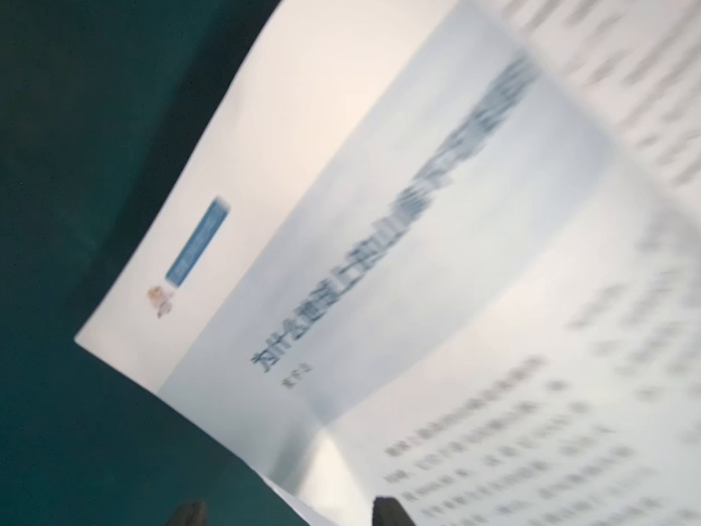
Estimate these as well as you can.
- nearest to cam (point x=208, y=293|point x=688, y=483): point x=208, y=293
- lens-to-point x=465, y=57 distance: 10.9 centimetres
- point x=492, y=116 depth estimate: 11.3 centimetres
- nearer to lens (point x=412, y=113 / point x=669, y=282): point x=412, y=113
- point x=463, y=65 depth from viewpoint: 10.9 centimetres
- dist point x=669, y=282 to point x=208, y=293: 14.4 centimetres
